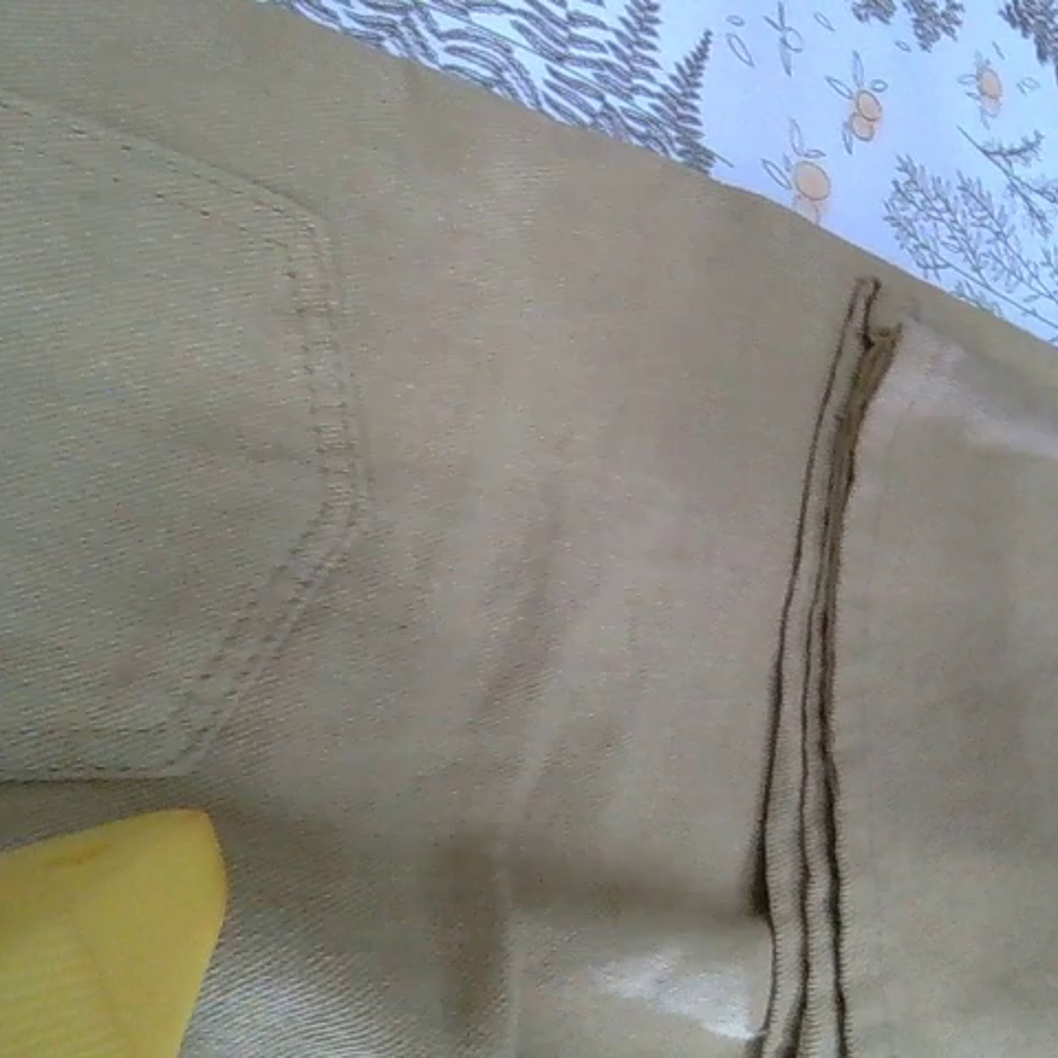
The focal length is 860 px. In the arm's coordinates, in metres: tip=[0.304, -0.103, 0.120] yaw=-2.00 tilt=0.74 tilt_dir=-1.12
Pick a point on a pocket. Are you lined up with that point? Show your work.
Pocket: pixel (117, 441)
Spot straight below the gripper: (399, 732)
Gap right in the picture ≈ -0.055 m
Gap up in the picture ≈ 0.058 m
Picture right, in the arm's axes = (cos(yaw), sin(yaw)) = (cos(-2.00), sin(-2.00)) = (-0.416, -0.909)
Picture up, in the arm's axes = (-sin(yaw), cos(yaw)) = (0.909, -0.416)
Move = gap right × picture right + gap up × picture up = -0.055 × (-0.416, -0.909) + 0.058 × (0.909, -0.416) = (0.076, 0.026) m
Goal = tip + move = (0.304, -0.103) + (0.076, 0.026) = (0.380, -0.077) m
Distance to move = √(0.076² + 0.026²) = 0.080 m
Lined up (within 0.02 m)? 0.080 ≥ 0.02, so no
